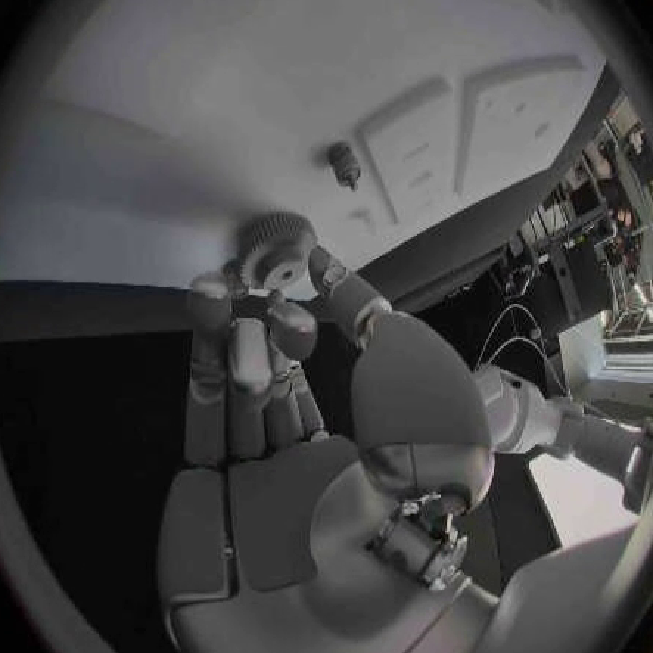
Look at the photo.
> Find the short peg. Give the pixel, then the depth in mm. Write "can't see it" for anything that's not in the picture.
342,161, 85 mm
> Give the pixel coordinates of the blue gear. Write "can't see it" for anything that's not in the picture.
can't see it
